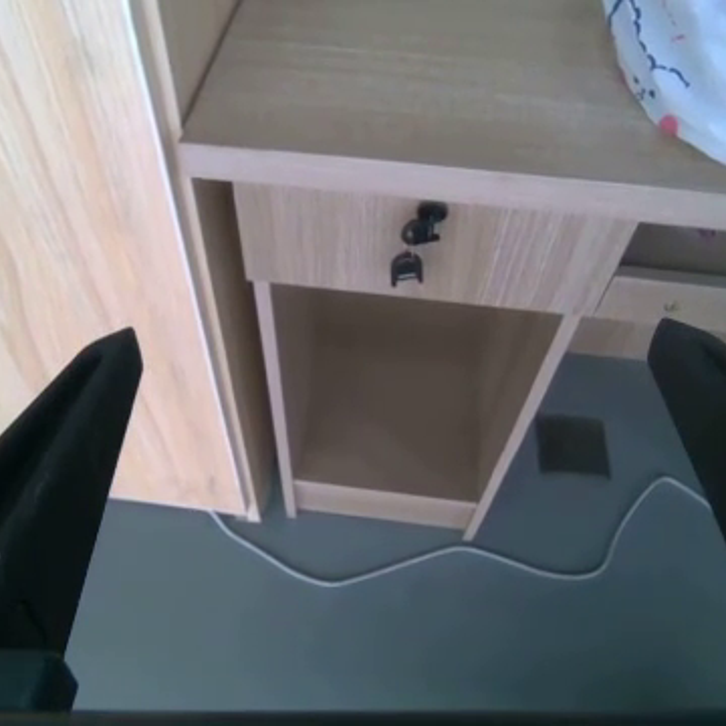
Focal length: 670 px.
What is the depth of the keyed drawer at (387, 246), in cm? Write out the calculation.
Physical size ≈ 27.3 cm
Edge pixels: (242, 233), (614, 267)
Size in pixels = √((614 − 242)² + (267 − 233)²) = 374 px
Distance from the camera = focal length × physical size ÷ size in pixels = 670 × 27.3 ÷ 374 = 48.9 cm
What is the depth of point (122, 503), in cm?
100.4
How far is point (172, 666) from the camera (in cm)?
87.7
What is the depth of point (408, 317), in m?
1.075
